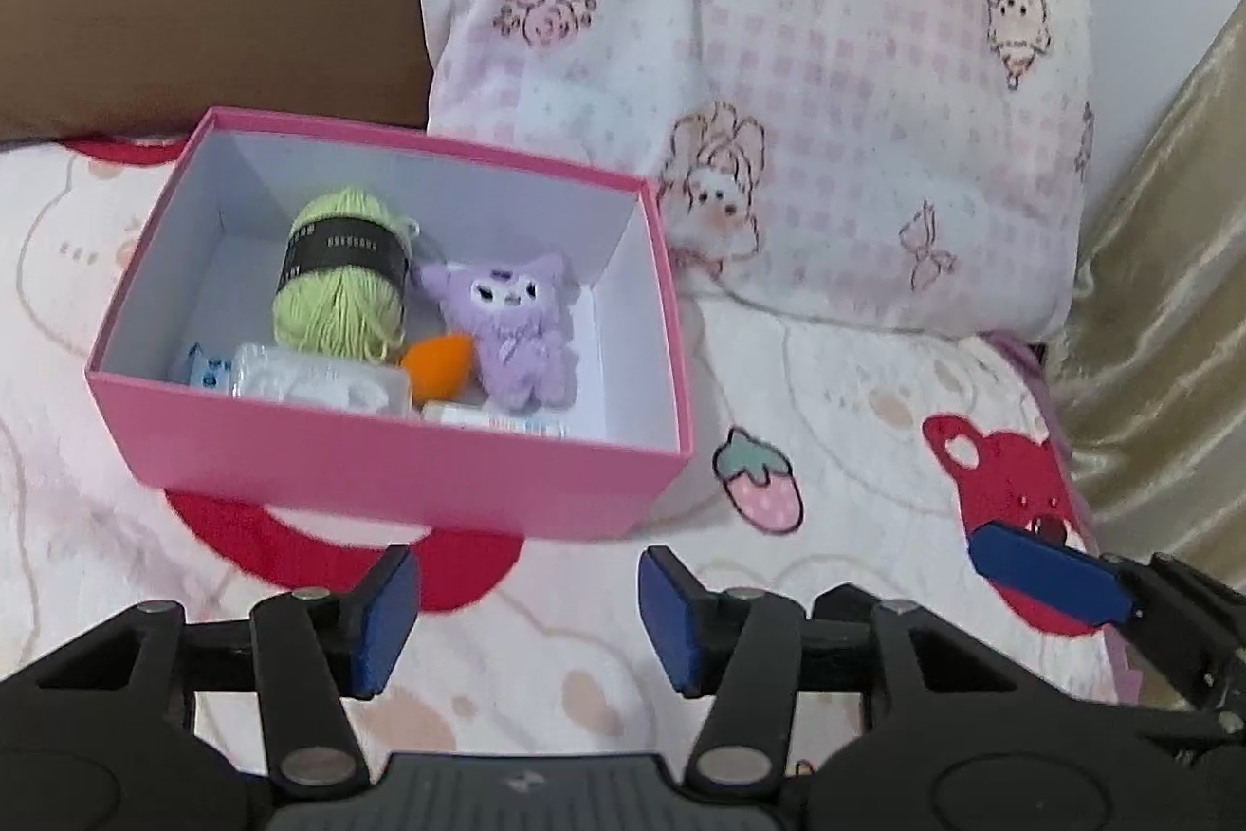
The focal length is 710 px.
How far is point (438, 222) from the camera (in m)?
0.468
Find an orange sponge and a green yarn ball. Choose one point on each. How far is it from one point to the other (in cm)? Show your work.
Orange sponge: pixel (436, 364), depth: about 41.0 cm
Green yarn ball: pixel (341, 313), depth: about 38.4 cm
Offset in the image plane: about 5.8 cm
Depth offset = 41.0 - 38.4 = 2.6 cm
Distance = sqrt(offset in the image plane^2 + depth offset^2) = sqrt(5.8^2 + 2.6^2) = 6.4 cm
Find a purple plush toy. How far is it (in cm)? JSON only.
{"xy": [504, 308], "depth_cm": 44.1}
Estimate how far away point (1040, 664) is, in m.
0.410
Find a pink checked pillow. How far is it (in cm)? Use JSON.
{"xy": [847, 86], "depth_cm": 47.1}
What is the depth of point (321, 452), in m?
0.322
